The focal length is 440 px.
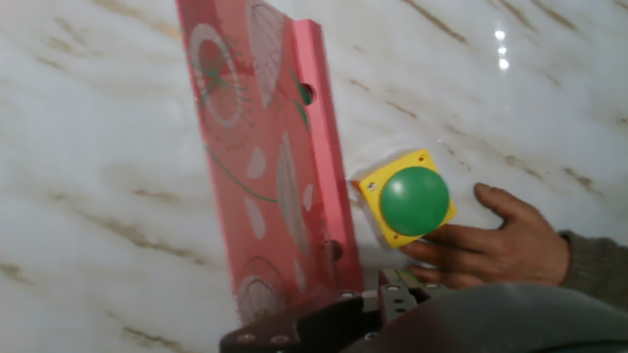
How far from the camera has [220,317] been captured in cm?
44.8

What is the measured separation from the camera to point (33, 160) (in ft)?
1.373

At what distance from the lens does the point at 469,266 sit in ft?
1.466

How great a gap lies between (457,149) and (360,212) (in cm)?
12.5

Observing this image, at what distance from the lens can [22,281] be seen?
1.380 feet

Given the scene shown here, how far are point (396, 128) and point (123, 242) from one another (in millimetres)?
297

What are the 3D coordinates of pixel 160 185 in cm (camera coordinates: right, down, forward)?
(-15.6, 0.7, 43.5)

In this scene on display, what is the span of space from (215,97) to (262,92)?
7.2 cm

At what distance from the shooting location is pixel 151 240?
0.436 metres

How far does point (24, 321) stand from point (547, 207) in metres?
0.547

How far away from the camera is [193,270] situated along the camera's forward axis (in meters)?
0.443

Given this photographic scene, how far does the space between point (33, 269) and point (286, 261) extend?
266 millimetres

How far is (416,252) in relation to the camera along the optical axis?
1.487 ft

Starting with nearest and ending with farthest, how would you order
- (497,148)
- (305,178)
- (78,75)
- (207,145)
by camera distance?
(207,145), (305,178), (78,75), (497,148)

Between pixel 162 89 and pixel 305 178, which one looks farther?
pixel 162 89

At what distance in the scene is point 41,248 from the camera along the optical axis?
422 millimetres

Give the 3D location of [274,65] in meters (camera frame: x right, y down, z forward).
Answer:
(-0.037, -0.092, 0.360)

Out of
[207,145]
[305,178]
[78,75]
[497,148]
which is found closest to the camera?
[207,145]

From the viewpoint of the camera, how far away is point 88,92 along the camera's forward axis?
0.423 meters

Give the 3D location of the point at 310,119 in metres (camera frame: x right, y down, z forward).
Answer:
(-0.009, -0.057, 0.426)

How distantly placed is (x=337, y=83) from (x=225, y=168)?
22.8 centimetres

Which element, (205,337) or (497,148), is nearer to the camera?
(205,337)

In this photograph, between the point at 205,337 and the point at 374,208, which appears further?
the point at 205,337
